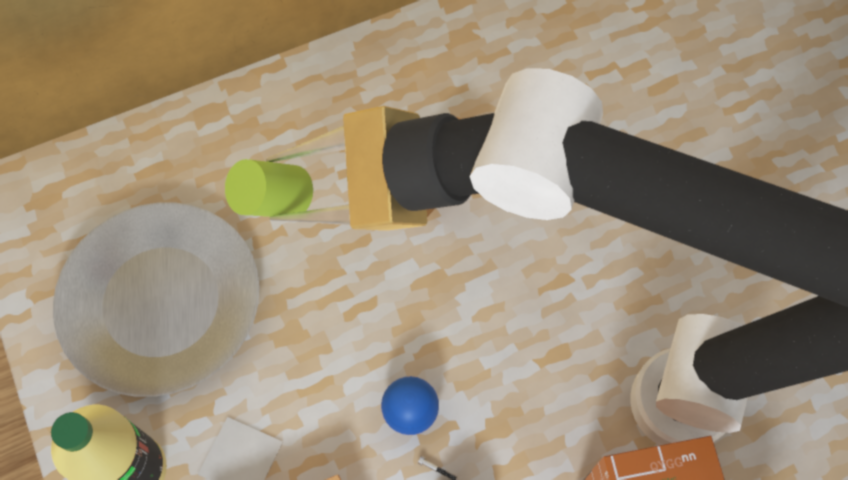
true distance the plate near (156, 299) to the bolt near (435, 468)	34 centimetres
estimated depth of the bolt near (435, 468)	97 centimetres
camera proximity the plate near (156, 299) vs the surface at (392, 195)	the surface at (392, 195)
